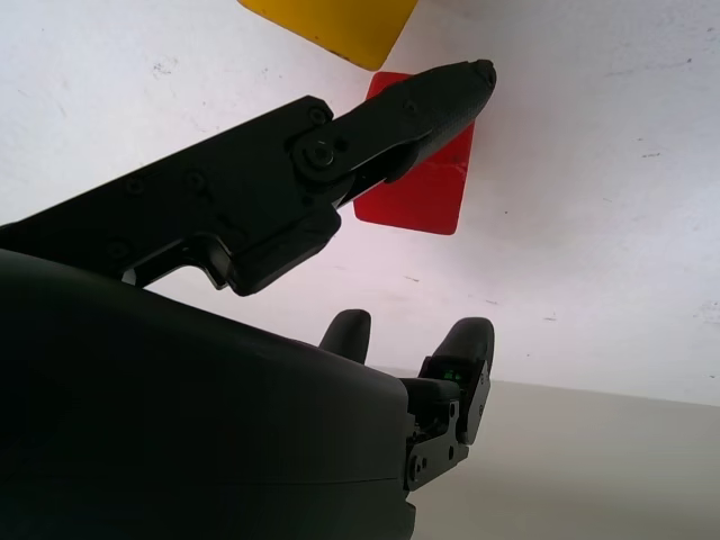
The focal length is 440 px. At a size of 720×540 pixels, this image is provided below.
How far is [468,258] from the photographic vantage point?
306mm

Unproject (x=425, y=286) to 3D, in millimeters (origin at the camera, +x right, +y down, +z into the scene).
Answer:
(45, 12, 353)

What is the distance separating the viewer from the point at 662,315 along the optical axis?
319 millimetres

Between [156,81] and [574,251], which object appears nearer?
[156,81]

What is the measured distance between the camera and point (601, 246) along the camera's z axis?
0.872 feet

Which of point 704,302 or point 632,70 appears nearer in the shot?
point 632,70

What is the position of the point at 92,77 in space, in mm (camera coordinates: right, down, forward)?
(-147, -103, 232)

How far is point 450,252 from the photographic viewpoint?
12.02 inches

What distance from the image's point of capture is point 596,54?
166mm

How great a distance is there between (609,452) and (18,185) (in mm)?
640

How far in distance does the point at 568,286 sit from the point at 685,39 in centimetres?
18.3

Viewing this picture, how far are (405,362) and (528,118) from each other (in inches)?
14.49

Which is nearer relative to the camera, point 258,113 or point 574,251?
point 258,113

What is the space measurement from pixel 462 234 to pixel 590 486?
39.3cm

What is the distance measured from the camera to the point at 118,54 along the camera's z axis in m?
0.21

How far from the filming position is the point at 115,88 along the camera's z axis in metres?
0.24

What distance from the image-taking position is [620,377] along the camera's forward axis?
437 millimetres

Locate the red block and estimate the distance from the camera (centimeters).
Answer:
(419, 181), 18.1 centimeters
